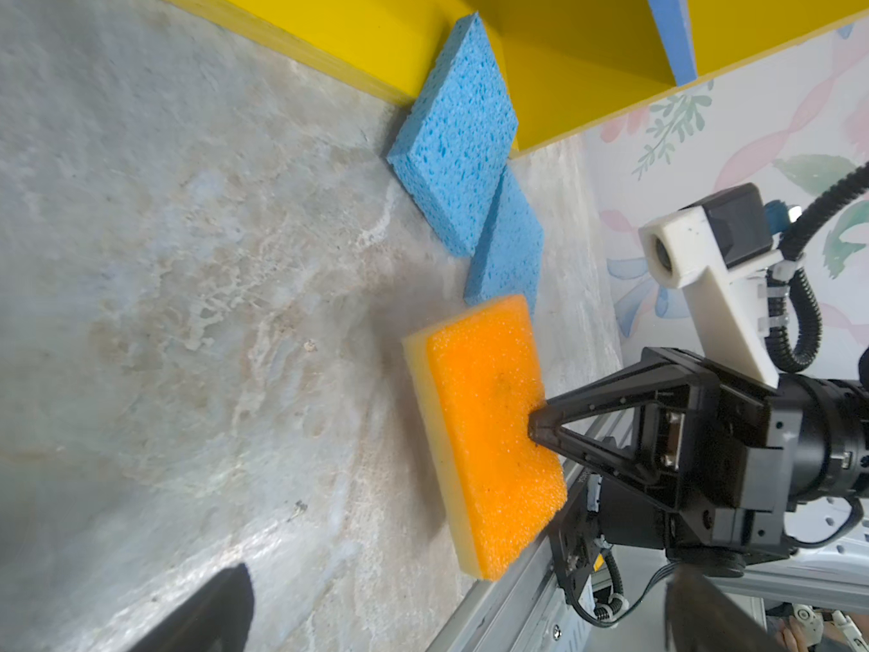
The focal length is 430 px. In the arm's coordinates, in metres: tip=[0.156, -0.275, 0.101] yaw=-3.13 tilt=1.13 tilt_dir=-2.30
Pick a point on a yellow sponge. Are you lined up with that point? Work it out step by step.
Yellow sponge: pixel (474, 365)
Where the gripper would land if lowered vertically: (227, 550)
Offset right in the picture ≈ 0.078 m
Offset up in the picture ≈ 0.066 m
Picture right, in the arm's axes = (cos(yaw), sin(yaw)) = (cos(-3.13), sin(-3.13)) = (-1.000, -0.012)
Picture up, in the arm's axes = (-sin(yaw), cos(yaw)) = (0.012, -1.000)
Move = offset right × picture right + offset up × picture up = 0.078 × (-1.000, -0.012) + 0.066 × (0.012, -1.000) = (-0.077, -0.067) m
Target = tip + move = (0.156, -0.275) + (-0.077, -0.067) = (0.079, -0.342) m
Distance to move = √((-0.077)² + (-0.067)²) = 0.102 m
Lined up (within 0.02 m)? 0.102 ≥ 0.02, so no
